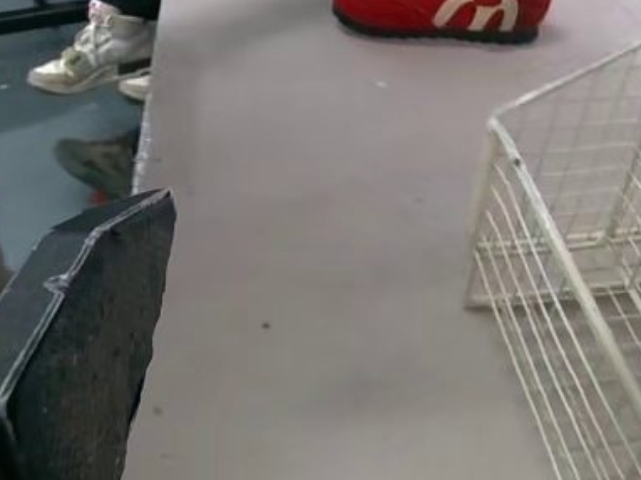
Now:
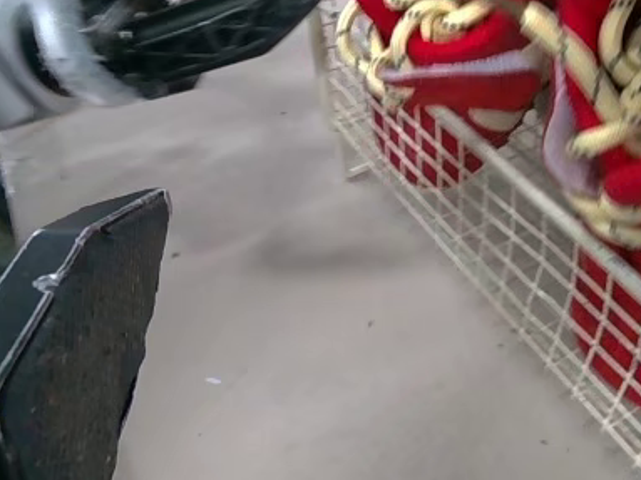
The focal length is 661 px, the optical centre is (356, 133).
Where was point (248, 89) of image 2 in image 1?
[394, 159]
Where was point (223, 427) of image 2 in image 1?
out of view
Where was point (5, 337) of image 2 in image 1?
on the gripper
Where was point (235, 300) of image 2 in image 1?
[305, 406]
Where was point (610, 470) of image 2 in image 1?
out of view
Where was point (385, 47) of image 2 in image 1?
moved
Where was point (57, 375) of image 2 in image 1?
on the gripper
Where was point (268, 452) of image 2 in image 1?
out of view
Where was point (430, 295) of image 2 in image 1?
out of view
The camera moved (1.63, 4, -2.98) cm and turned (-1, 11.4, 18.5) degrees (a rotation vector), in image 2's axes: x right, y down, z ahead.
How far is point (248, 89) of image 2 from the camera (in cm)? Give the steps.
Match in image 1: (394, 159)
Lens distortion: small
With the camera's turn undone = (394, 159) rotated by (1, -11.4, -18.5) degrees = (269, 155)
Parallax in y = 155 - 89 = 66 px
Pixels from centre = 155 - 133 = 22 px
Depth = (focal length · move down - pixels from centre · move ahead) / parallax = (661 · 4 - 22 · (-2.98)) / 66 = (2644 - (-65.56)) / 66 = 2709.56 / 66 = 41.1 cm
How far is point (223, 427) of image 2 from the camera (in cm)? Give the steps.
Match in image 1: out of view, so can't triangulate
Estimated depth ≈ 24.2 cm
